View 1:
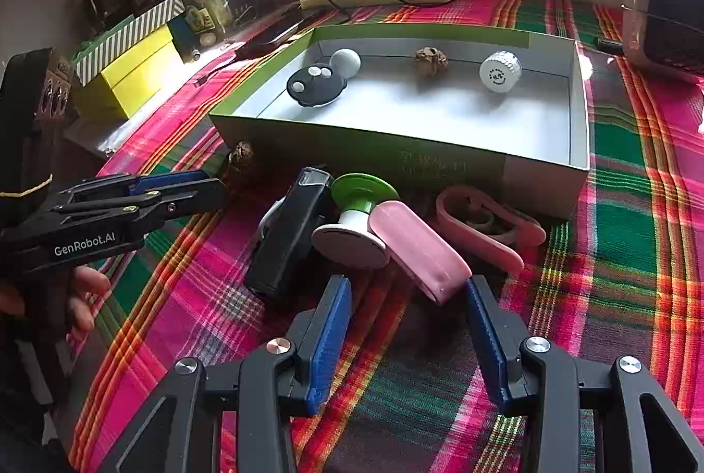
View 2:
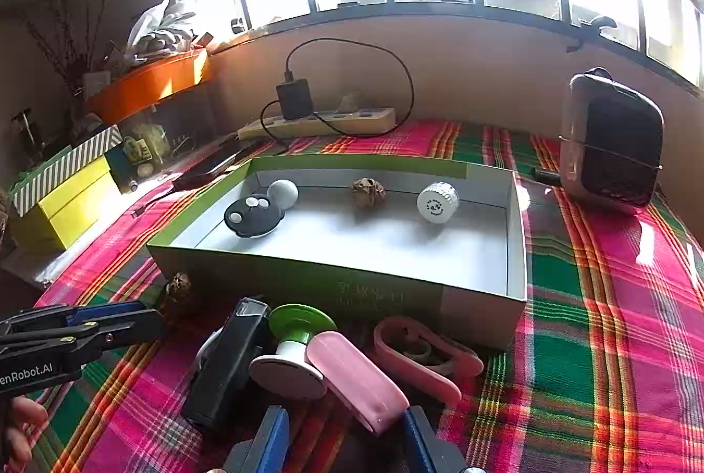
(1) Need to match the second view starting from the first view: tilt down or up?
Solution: Up.
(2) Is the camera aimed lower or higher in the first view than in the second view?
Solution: Lower.
